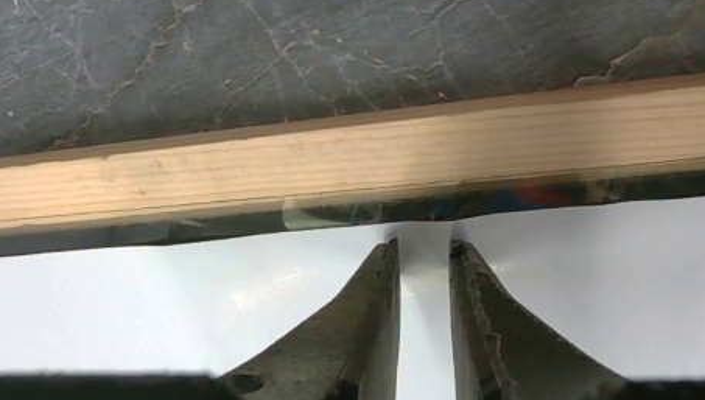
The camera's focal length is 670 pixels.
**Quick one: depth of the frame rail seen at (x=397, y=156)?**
14.0cm

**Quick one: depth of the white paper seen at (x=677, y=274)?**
14.2cm

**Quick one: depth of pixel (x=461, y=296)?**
11.4cm

